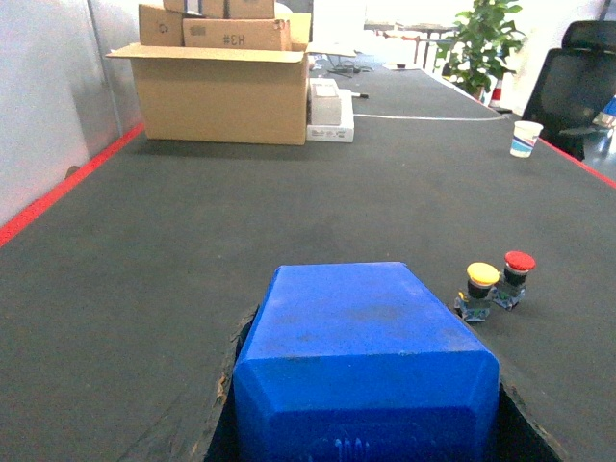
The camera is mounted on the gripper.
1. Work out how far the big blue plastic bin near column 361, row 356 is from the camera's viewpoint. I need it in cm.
It's 6.6 cm away.
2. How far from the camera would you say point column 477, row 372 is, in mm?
The camera is 69 mm from point column 477, row 372.
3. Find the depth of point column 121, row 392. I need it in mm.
431 mm or so.
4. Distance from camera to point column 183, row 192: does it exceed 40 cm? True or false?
true
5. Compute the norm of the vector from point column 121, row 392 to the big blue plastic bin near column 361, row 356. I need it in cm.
Estimated: 45.3 cm.
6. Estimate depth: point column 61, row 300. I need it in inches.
21.7 in or so.
